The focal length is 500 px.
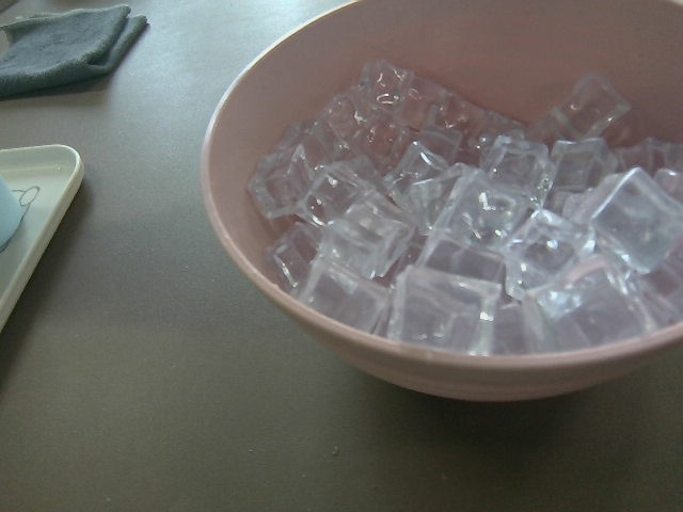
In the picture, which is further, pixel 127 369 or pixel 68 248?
pixel 68 248

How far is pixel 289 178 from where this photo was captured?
0.204m

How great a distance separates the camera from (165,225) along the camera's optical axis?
0.305 meters

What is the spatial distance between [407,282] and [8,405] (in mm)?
218

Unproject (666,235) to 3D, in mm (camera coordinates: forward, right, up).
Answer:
(148, 97, 7)

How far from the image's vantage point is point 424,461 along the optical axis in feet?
0.650

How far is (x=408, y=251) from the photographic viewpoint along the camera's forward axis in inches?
7.03

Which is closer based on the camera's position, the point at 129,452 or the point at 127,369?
the point at 129,452

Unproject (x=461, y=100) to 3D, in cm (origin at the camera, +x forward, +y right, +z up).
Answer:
(25.3, 6.1, 8.1)

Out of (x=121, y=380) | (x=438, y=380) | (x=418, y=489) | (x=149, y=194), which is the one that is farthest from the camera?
(x=149, y=194)

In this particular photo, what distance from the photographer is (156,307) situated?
26.7 cm

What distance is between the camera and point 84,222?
0.317 m

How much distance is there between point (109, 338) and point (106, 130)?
194 mm

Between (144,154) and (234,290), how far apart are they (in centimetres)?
15.1

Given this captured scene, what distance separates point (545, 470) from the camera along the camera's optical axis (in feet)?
0.621

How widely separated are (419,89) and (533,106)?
0.059 meters

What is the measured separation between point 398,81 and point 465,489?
185 millimetres

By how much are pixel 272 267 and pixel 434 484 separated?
105mm

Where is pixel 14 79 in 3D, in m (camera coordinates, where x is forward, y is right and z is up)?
(0.431, -0.286, 0.157)

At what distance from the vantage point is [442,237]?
0.160 metres

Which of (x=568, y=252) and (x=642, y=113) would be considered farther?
(x=642, y=113)

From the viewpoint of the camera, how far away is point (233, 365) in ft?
0.782

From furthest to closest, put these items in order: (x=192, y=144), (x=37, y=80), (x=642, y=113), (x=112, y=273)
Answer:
(x=37, y=80)
(x=192, y=144)
(x=112, y=273)
(x=642, y=113)
